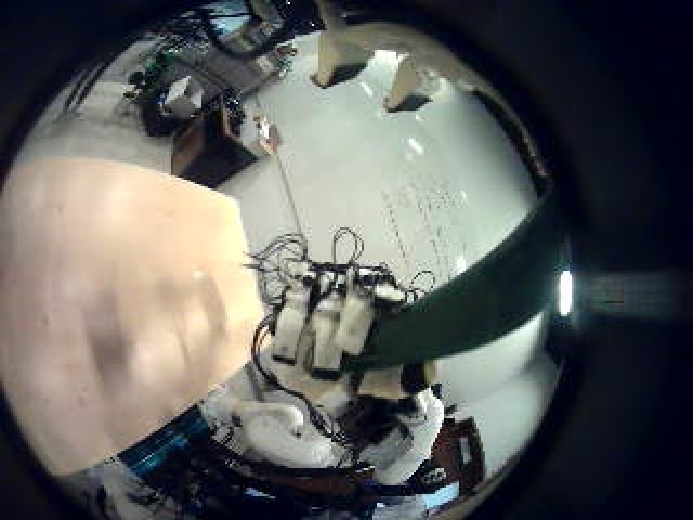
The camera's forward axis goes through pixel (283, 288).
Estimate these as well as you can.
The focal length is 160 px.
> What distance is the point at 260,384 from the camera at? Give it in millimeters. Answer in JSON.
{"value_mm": 1407}
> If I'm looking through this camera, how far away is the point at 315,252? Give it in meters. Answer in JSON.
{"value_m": 1.084}
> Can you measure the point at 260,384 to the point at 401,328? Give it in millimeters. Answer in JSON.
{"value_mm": 1630}
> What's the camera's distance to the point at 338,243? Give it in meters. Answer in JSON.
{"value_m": 1.005}
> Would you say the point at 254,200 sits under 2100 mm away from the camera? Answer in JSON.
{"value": true}
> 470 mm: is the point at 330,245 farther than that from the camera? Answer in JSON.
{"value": true}
